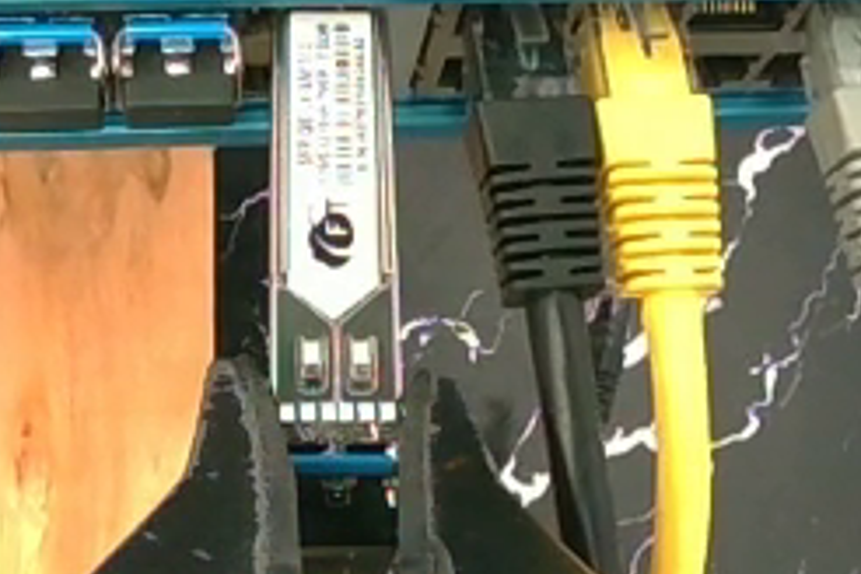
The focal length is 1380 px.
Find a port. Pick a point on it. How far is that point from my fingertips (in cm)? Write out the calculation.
Where the fingertips would meet: pixel (354, 407), depth ≈ 14.9 cm
Port: pixel (43, 71), depth ≈ 14.6 cm
Forward = object depth - fingertip depth = 14.6 - 14.9 = -0.3 cm
Right of the fingertips ≈ -3.3 cm
Down from the fingertips ≈ -3.6 cm
Distance = √(forward² + right² + down²) = √((-0.3)² + (-3.3)² + (-3.6)²) = 4.9 cm
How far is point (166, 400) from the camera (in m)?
0.44
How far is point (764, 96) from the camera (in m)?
0.18
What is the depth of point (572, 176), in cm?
15.1
